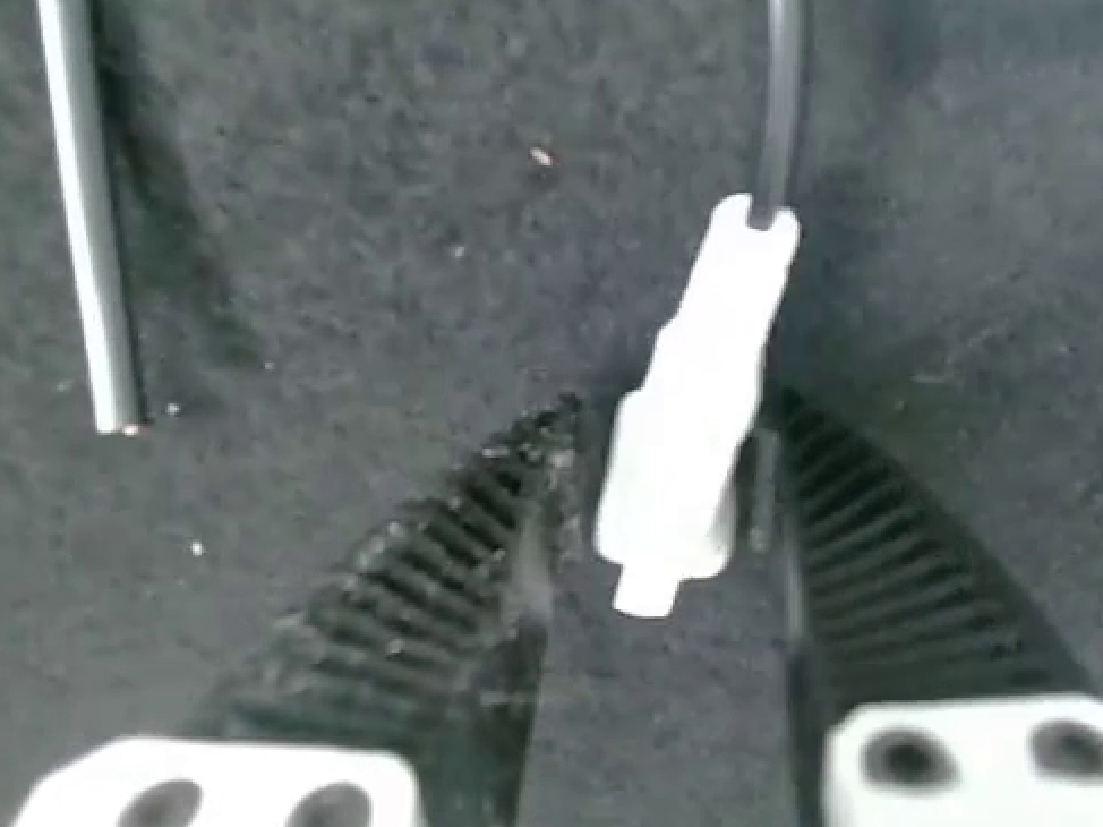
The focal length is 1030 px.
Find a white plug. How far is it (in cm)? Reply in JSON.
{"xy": [667, 504], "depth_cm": 11.7}
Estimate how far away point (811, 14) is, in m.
0.104
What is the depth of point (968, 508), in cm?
13.3
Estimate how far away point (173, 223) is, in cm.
11.5
